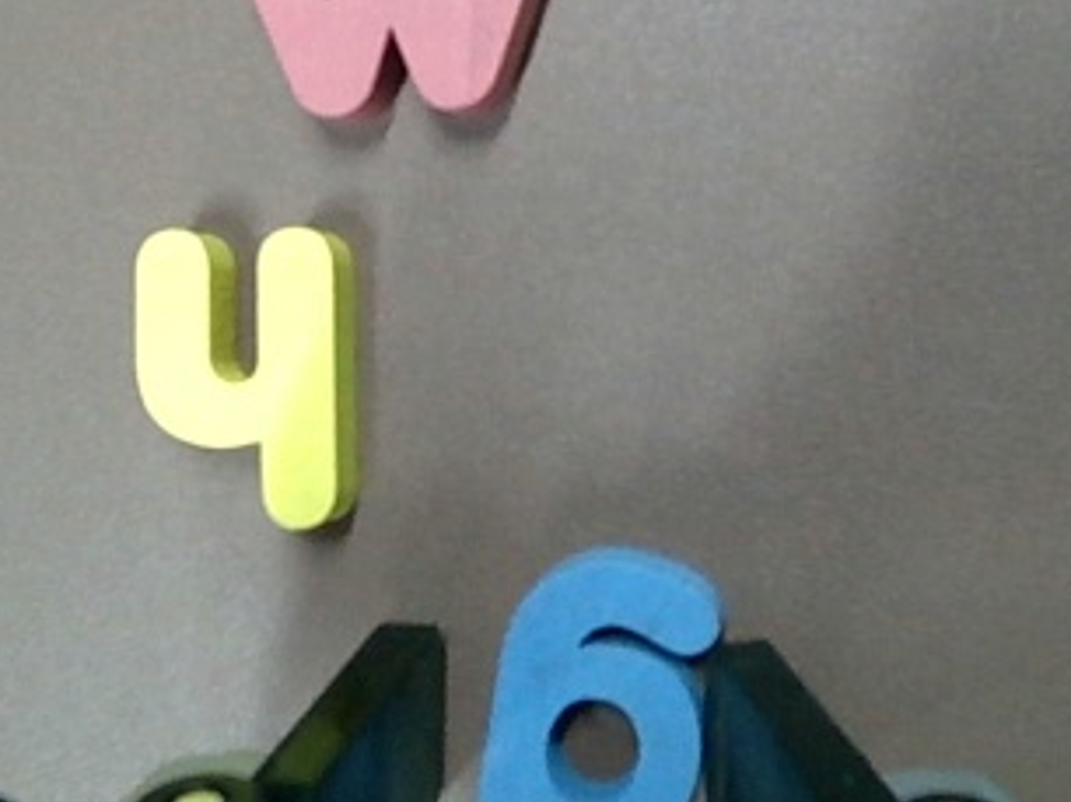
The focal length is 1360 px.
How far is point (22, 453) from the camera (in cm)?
16.2
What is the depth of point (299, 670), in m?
0.158
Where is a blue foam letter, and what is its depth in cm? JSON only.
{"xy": [614, 628], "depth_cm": 15.1}
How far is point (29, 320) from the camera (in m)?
0.163
